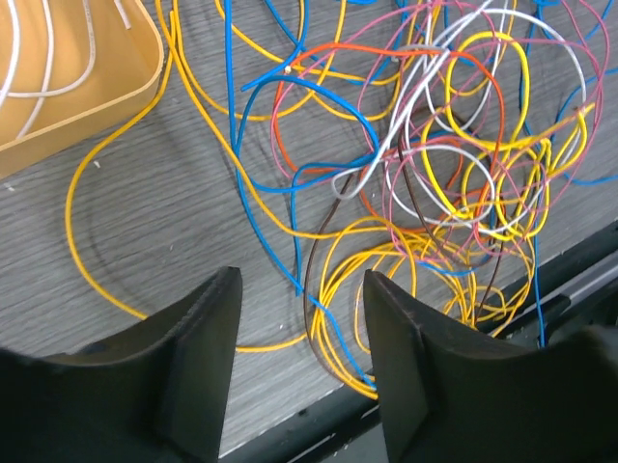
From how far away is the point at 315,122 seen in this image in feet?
0.67

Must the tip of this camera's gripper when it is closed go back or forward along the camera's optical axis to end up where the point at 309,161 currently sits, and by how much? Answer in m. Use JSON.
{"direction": "forward", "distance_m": 0.056}

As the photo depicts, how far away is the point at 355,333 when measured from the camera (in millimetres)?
233

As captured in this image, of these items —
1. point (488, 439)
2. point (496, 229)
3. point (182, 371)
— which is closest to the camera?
point (488, 439)

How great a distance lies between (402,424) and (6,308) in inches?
6.76

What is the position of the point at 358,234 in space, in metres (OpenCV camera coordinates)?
(0.029, 0.001, 0.224)

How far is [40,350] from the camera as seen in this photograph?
0.17 meters

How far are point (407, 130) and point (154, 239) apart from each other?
0.14 meters

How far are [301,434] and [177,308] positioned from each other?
0.18 meters

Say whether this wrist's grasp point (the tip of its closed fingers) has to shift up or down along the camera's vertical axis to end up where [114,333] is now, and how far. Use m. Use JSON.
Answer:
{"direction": "down", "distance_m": 0.030}

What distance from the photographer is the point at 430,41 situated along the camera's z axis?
21.5 centimetres

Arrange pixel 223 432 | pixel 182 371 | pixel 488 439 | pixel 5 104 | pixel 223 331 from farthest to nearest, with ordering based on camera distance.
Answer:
pixel 223 432, pixel 5 104, pixel 223 331, pixel 182 371, pixel 488 439

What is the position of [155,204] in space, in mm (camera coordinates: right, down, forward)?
(-73, -14, 179)

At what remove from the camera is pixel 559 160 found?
27.9cm

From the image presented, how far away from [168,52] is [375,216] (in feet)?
0.43

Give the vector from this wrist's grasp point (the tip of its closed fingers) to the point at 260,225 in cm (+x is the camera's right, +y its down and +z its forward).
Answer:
(-2.3, -2.3, 5.2)

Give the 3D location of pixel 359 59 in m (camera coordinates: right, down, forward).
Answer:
(0.027, -0.095, 0.206)

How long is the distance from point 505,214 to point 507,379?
243 millimetres

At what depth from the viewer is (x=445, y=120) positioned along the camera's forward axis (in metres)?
0.23

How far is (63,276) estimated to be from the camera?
169mm

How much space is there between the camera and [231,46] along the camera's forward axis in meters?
0.18

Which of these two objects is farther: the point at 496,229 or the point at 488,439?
the point at 496,229

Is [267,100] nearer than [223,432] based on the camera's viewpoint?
Yes

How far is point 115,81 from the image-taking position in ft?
0.54

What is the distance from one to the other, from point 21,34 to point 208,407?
0.522ft

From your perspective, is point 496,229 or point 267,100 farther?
point 496,229

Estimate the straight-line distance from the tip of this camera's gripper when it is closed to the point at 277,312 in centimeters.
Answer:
7.0
